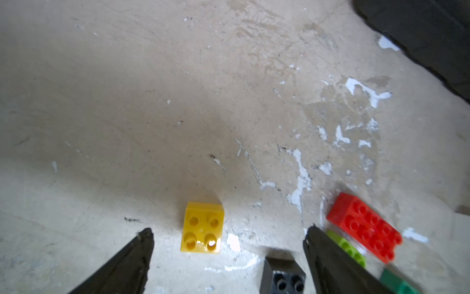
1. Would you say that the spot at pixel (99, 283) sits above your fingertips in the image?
Nope
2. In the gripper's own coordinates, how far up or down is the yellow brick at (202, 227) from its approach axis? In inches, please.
Down by 1.0 in
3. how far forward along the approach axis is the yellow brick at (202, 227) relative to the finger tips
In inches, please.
1.0 in
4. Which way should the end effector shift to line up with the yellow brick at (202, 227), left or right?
Left
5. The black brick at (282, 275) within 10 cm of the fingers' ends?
Yep
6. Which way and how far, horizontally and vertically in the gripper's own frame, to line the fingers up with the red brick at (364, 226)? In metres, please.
Right by 0.125 m / down by 0.048 m
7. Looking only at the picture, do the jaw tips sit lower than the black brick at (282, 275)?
Nope
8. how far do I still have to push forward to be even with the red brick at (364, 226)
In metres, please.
0.044 m
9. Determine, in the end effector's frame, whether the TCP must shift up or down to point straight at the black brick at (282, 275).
Down
